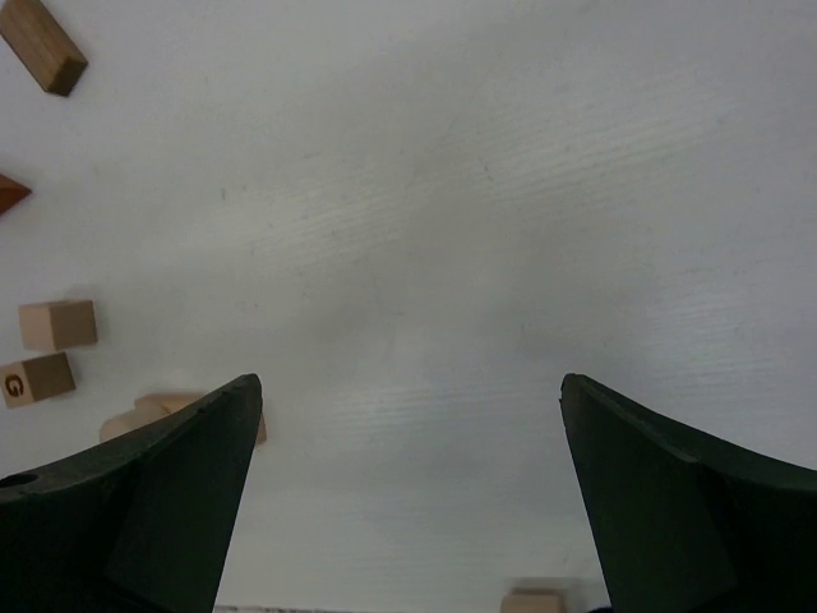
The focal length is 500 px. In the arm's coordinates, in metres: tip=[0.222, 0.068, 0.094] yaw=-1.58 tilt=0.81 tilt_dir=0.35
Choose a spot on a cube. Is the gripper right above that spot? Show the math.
Cube: pixel (52, 326)
Going straight down, the gripper lands at: (491, 324)
Offset right in the picture: about -0.273 m
Offset up in the picture: about -0.012 m
Picture right, in the arm's axes = (cos(yaw), sin(yaw)) = (cos(-1.58), sin(-1.58)) = (-0.009, -1.000)
Picture up, in the arm's axes = (-sin(yaw), cos(yaw)) = (1.000, -0.009)
Move = offset right * picture right + offset up * picture up = -0.273 * (-0.009, -1.000) + (-0.012) * (1.000, -0.009) = (-0.010, 0.273) m
New position = tip + move = (0.222, 0.068) + (-0.010, 0.273) = (0.212, 0.341) m
Distance to move = sqrt((-0.010)^2 + 0.273^2) = 0.273 m
Lined up (within 0.02 m)? 0.273 >= 0.02, so no
